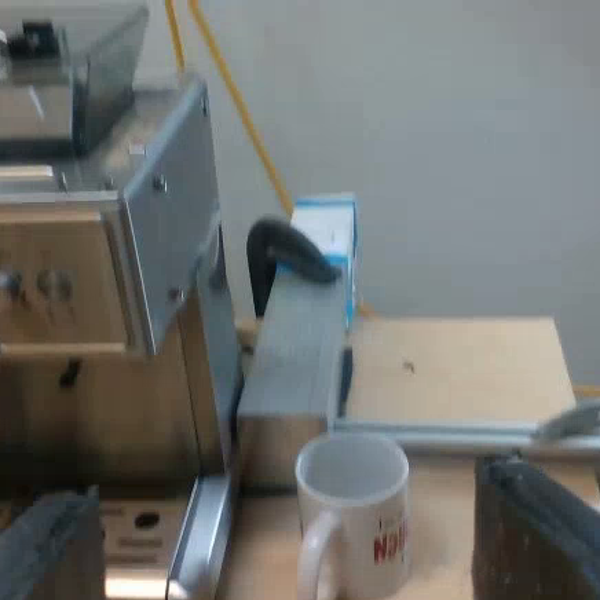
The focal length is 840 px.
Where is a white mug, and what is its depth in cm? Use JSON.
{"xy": [352, 478], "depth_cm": 64.9}
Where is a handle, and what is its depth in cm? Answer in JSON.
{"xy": [318, 574], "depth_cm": 56.5}
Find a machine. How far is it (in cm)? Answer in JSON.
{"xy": [25, 324], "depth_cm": 49.5}
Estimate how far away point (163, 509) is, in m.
0.640
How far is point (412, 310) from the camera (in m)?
1.489
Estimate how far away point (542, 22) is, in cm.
123.4
